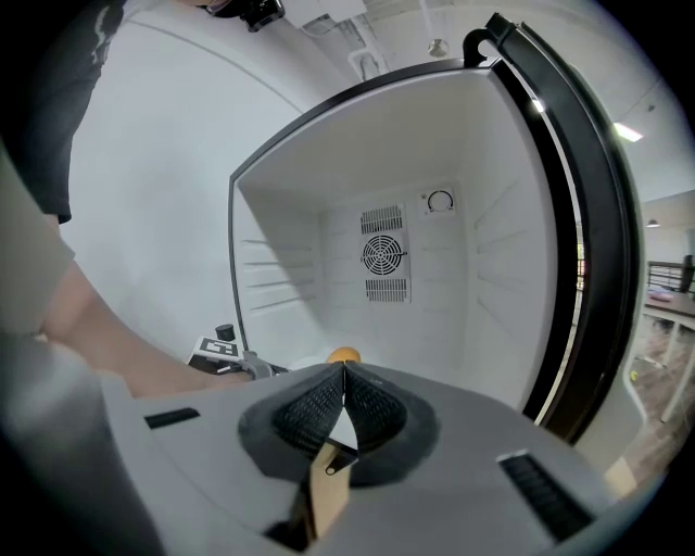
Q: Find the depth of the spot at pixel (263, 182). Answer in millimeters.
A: Approximately 229 millimeters
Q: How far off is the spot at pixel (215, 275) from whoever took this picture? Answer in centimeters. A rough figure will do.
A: Approximately 44 centimeters
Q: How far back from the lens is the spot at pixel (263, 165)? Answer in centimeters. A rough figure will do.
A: Approximately 19 centimeters
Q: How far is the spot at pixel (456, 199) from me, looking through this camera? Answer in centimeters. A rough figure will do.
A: Approximately 23 centimeters
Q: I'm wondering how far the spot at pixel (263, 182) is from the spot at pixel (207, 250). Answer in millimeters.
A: Approximately 355 millimeters
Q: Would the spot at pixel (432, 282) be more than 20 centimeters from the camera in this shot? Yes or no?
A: Yes
